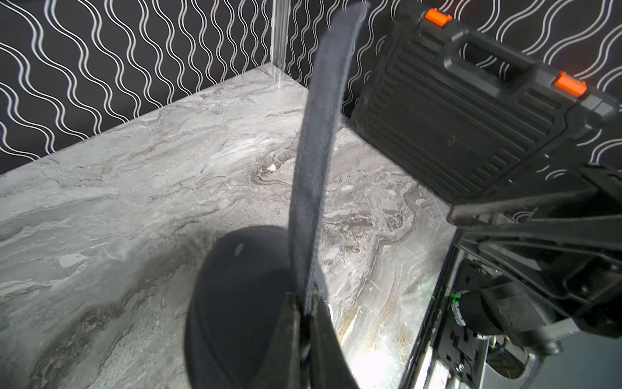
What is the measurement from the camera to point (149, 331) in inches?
11.91

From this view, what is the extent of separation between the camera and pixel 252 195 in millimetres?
447

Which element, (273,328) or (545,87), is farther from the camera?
(545,87)

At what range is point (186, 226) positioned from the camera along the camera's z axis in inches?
15.27

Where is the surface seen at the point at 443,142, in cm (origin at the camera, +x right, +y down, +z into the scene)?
(29.3, -8.3, 46.5)

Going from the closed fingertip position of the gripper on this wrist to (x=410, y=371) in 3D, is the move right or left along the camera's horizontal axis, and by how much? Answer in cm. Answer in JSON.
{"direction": "right", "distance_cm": 16.0}

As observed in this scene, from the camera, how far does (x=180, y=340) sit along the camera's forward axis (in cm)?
30.3

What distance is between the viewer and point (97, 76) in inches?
16.15

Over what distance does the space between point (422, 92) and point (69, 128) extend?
0.700 meters

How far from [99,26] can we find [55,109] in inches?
6.32

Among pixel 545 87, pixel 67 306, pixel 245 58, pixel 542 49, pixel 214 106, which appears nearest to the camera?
pixel 67 306

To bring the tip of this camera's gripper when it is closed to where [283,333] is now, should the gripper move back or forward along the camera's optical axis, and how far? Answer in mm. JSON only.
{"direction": "back", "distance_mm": 24}

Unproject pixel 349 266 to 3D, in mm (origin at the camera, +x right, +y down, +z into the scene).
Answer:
(81, 144, 405)

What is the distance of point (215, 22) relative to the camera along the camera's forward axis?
54.1 centimetres

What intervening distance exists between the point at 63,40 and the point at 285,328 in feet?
1.791

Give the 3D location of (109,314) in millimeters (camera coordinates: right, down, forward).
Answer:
(-275, 172, 304)

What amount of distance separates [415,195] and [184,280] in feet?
1.665

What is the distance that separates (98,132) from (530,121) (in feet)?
2.699

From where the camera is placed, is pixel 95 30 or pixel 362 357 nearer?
pixel 362 357

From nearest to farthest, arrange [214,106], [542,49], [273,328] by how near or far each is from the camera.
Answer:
[273,328] → [542,49] → [214,106]

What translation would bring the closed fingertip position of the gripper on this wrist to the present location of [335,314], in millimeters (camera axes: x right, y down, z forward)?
(48, 150, 263)

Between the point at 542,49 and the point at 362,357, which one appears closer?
the point at 362,357

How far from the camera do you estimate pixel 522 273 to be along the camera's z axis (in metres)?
0.147

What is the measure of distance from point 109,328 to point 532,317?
557 mm

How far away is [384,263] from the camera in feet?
1.381

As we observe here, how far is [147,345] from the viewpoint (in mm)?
295

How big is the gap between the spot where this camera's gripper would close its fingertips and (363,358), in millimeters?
322
